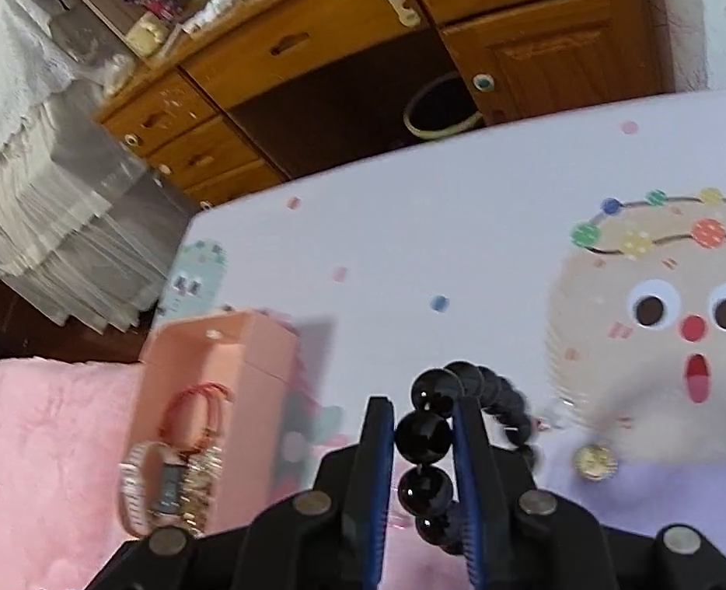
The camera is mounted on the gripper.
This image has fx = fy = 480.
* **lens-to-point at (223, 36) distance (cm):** 75.5
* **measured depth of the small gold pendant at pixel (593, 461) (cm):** 20.2
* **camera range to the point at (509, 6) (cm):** 61.3
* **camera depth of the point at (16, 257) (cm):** 154.4
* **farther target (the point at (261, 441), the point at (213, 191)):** point at (213, 191)
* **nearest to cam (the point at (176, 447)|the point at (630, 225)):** point at (630, 225)
